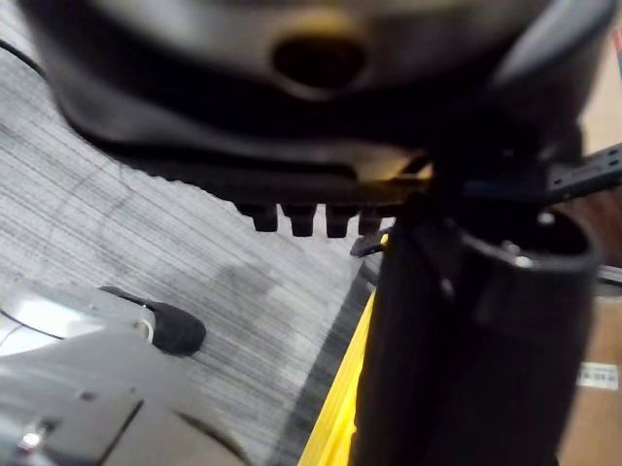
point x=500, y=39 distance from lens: 38 mm
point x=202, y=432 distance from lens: 130 mm
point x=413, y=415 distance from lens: 52 mm
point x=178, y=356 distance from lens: 551 mm
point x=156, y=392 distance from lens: 144 mm
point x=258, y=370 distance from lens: 618 mm
